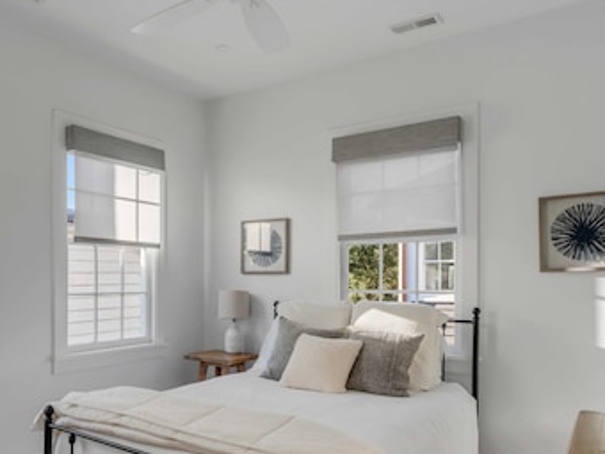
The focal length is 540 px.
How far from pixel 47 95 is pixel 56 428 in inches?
87.2

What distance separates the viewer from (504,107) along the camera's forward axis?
12.3 feet

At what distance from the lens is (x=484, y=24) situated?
378 centimetres

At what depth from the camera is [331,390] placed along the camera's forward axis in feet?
10.1

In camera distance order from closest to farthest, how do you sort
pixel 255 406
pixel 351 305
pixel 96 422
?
pixel 96 422 < pixel 255 406 < pixel 351 305

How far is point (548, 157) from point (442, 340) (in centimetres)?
127

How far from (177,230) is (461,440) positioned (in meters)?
2.71

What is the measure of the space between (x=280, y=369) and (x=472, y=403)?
1.14m

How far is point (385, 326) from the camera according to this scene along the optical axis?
133 inches

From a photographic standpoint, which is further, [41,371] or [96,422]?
[41,371]

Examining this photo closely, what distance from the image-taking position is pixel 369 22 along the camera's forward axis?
143 inches

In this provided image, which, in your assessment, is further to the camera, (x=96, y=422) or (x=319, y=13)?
(x=319, y=13)

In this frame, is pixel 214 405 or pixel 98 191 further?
pixel 98 191

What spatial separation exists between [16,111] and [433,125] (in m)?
2.71

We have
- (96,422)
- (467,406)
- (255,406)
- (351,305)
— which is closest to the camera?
(96,422)

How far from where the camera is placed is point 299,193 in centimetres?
444

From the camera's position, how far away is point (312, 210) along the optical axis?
4.36 m

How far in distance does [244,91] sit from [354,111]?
1071mm

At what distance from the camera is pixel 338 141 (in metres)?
4.23

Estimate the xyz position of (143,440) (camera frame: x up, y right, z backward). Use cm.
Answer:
(-90, -67, -215)

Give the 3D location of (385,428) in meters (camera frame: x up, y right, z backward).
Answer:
(-0.89, 0.35, -2.41)

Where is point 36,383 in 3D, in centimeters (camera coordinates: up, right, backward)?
(-102, -173, -326)

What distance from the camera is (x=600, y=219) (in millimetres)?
3409
